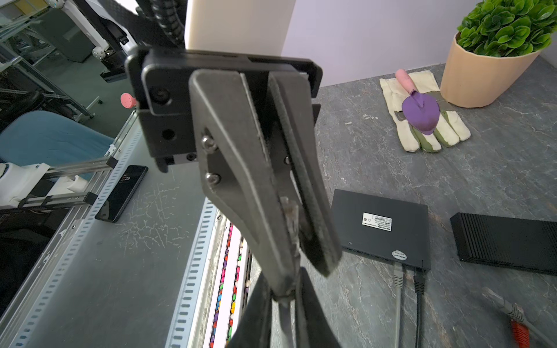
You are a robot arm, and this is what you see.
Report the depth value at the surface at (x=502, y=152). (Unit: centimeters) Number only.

38.1

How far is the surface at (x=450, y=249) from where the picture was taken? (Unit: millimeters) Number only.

320

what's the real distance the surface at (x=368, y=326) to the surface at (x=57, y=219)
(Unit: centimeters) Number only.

87.6

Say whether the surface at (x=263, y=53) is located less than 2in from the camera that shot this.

no

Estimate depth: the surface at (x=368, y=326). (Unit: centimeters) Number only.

29.4

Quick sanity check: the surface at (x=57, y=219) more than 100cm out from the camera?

no

